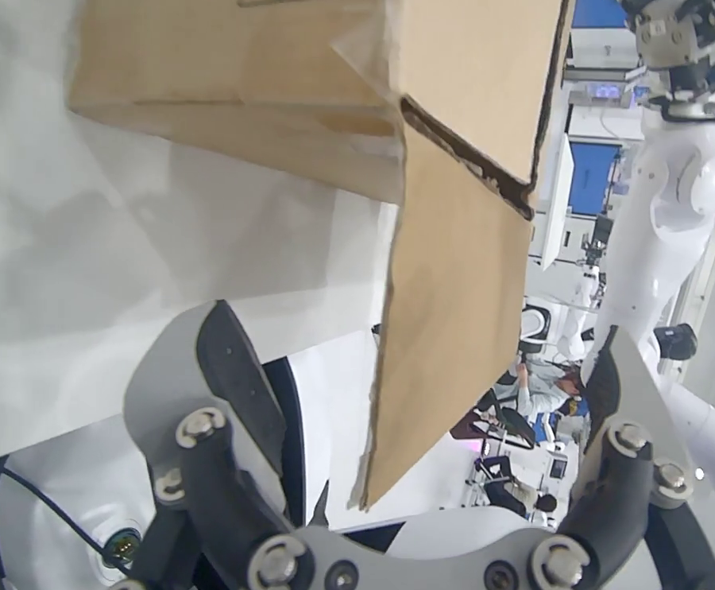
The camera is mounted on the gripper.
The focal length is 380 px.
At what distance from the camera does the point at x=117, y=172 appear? About 0.205 m.
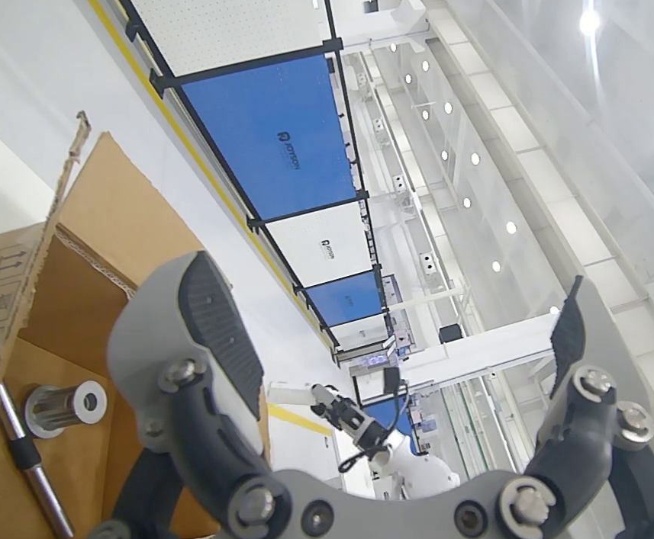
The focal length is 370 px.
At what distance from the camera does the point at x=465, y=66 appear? About 6.622 m.
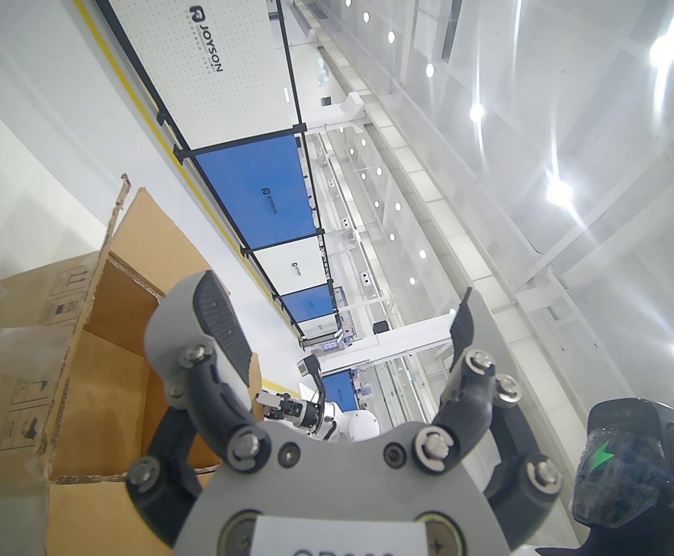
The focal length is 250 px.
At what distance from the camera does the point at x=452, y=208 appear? About 6.205 m.
